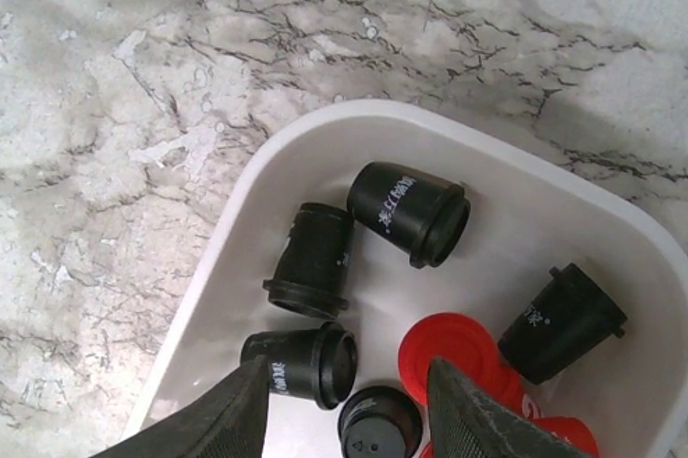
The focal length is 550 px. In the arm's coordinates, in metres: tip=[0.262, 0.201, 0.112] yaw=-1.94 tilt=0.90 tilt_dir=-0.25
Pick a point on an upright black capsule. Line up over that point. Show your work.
Upright black capsule: pixel (378, 429)
Spot straight below the gripper: (374, 352)
Error right in the image ≈ 0.006 m
Error up in the image ≈ -0.027 m
Image right, in the arm's axes = (cos(yaw), sin(yaw)) = (cos(-1.94), sin(-1.94)) = (-0.361, -0.933)
Image up, in the arm's axes = (-sin(yaw), cos(yaw)) = (0.933, -0.361)
Move = error right × image right + error up × image up = 0.006 × (-0.361, -0.933) + (-0.027) × (0.933, -0.361) = (-0.027, 0.004) m
Target = tip + move = (0.262, 0.201) + (-0.027, 0.004) = (0.235, 0.205) m
Length of the move = √((-0.027)² + 0.004²) = 0.027 m
Already lined up (within 0.02 m)? 0.027 ≥ 0.02, so no
